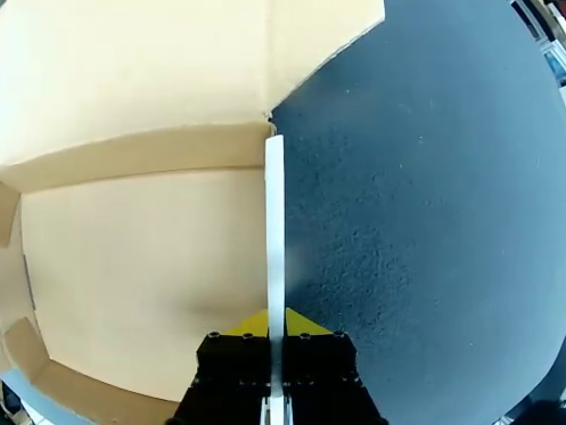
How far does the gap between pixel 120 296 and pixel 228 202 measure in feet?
0.268

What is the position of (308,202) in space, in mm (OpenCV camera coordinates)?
(12, -5, 111)

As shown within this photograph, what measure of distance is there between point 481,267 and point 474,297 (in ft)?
0.067

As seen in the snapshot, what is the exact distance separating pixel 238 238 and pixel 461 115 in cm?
15.9

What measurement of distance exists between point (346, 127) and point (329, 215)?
1.81 inches

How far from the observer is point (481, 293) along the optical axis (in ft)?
0.367

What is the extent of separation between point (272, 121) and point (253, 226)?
5.2 cm

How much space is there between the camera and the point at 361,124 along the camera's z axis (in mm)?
113

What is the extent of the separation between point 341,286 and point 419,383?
0.322 feet

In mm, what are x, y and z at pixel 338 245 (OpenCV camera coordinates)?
(26, 15, 111)

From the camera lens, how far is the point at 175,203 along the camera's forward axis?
0.108 m

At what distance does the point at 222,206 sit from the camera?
0.111 metres

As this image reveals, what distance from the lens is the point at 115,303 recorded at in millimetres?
103

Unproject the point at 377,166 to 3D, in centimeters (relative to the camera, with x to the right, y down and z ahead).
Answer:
(4.7, -2.3, 11.2)

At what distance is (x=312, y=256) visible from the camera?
0.110 m

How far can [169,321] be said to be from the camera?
105 millimetres

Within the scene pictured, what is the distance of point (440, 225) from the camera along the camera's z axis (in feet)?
0.369

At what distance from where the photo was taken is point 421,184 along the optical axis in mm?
113
